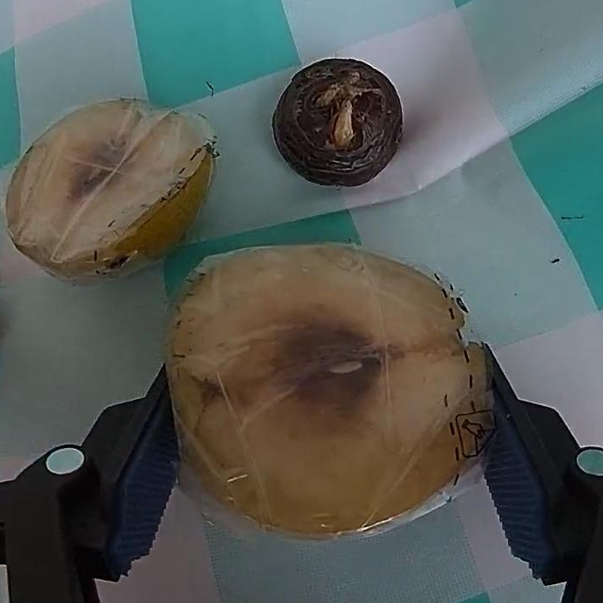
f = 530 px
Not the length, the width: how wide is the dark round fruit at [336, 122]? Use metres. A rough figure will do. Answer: 0.04
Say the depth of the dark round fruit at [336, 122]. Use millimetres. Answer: 148
